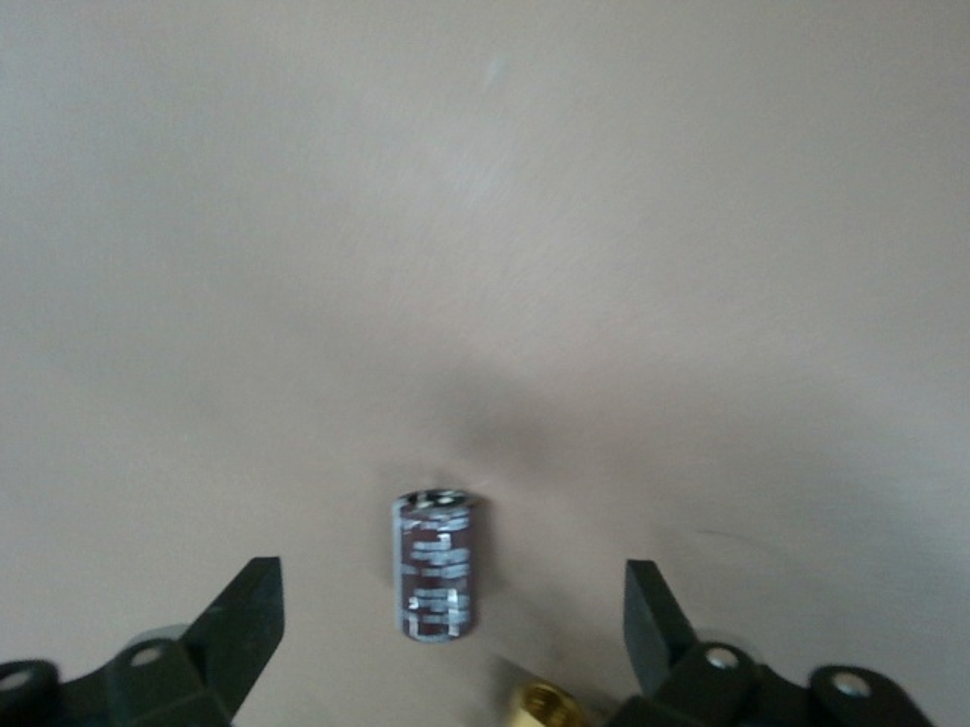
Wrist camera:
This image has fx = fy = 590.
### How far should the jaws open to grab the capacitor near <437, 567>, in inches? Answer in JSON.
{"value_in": 1.1}

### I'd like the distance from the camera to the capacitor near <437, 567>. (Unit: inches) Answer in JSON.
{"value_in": 7.9}

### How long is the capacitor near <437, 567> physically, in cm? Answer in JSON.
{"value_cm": 5.1}

